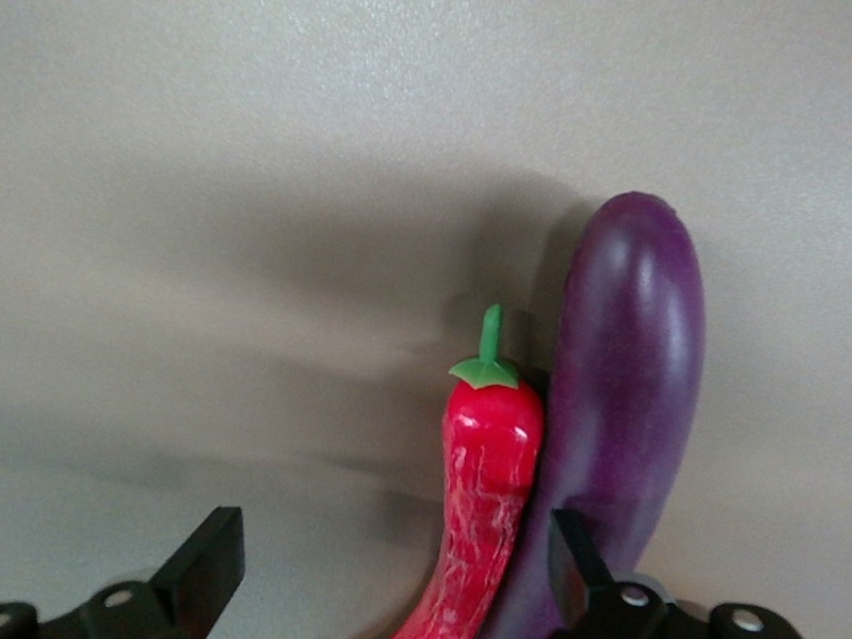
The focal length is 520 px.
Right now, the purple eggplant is 8.1 centimetres from the gripper tips.
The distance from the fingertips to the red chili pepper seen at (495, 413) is 5.1 centimetres.
